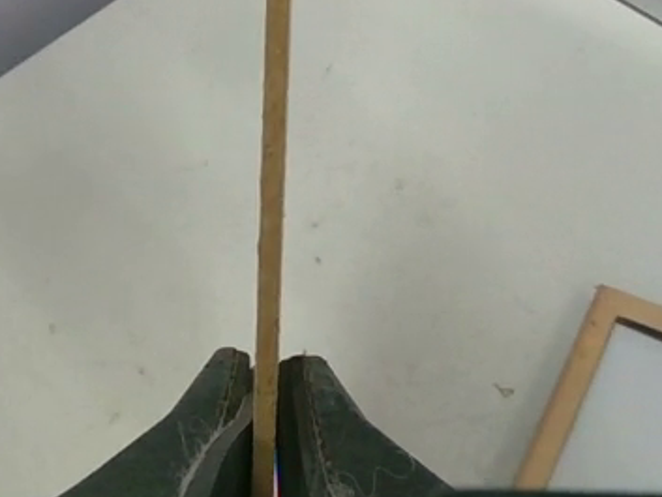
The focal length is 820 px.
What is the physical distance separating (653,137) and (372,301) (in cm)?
21.6

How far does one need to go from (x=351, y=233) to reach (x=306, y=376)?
0.405m

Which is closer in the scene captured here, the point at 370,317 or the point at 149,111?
the point at 370,317

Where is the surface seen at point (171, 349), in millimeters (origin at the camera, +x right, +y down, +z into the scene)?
(-99, 63, 497)

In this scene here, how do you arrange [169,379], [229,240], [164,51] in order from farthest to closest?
[164,51] > [229,240] > [169,379]

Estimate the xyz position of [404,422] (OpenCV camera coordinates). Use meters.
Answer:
(0.040, 0.098, 0.459)

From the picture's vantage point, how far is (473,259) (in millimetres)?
510

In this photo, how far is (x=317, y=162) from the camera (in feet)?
1.839

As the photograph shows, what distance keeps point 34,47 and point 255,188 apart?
285 millimetres

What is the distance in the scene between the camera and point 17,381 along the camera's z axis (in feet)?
1.629

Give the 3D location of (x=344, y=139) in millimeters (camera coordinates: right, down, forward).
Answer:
(8, -75, 568)

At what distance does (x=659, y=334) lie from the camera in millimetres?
466

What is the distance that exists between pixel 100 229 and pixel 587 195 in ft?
1.053

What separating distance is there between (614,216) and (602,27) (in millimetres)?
161

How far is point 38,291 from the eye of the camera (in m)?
0.529

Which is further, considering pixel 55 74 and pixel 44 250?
pixel 55 74

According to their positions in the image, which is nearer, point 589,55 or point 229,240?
point 229,240

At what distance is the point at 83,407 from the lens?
483 mm

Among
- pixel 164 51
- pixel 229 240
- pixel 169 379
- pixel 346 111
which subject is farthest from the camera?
pixel 164 51

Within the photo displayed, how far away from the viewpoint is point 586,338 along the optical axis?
47.1 cm

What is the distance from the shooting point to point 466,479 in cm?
44.0

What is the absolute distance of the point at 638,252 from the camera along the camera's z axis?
1.642 ft

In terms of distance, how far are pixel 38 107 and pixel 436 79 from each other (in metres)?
0.300
